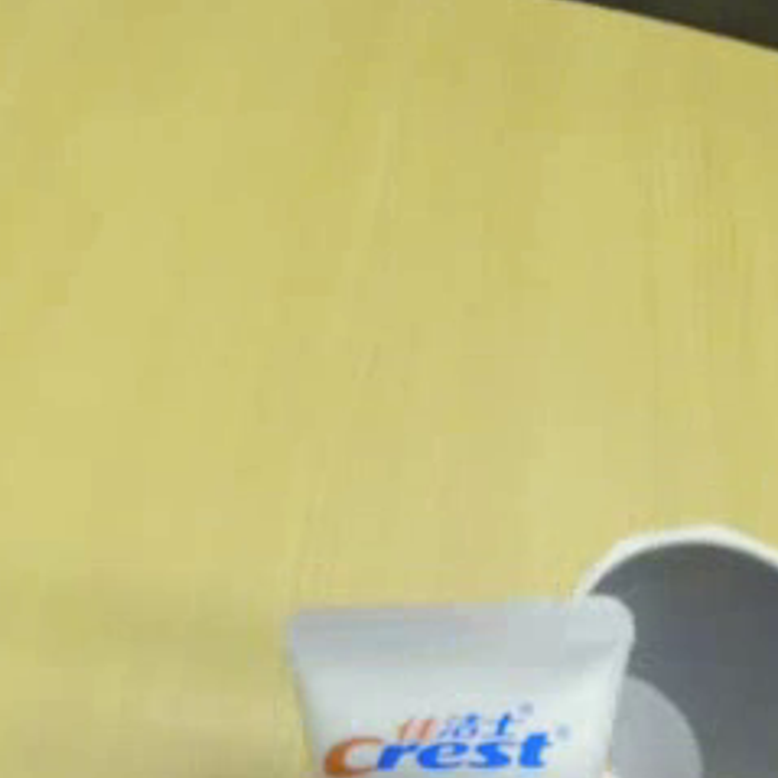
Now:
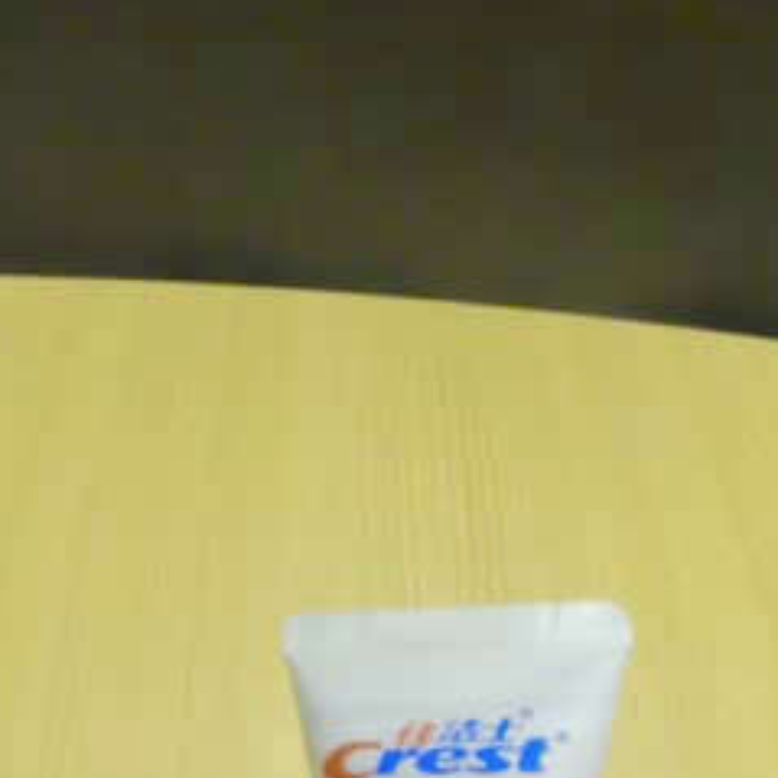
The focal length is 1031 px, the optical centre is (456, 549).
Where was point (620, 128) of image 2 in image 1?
out of view
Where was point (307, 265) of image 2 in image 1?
[591, 1]
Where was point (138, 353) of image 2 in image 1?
[453, 44]
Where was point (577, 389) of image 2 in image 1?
out of view
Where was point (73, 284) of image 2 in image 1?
out of view
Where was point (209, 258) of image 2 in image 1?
out of view
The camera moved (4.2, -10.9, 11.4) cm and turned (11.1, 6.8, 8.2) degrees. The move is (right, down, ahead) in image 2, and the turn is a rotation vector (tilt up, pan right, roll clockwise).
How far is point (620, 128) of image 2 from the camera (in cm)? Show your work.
In image 1: out of view, so can't triangulate
Depth ≈ 44.6 cm
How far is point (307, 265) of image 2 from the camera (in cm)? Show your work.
In image 1: (591, 1)
Lens distortion: too large to triangulate
Depth ≈ 50.4 cm
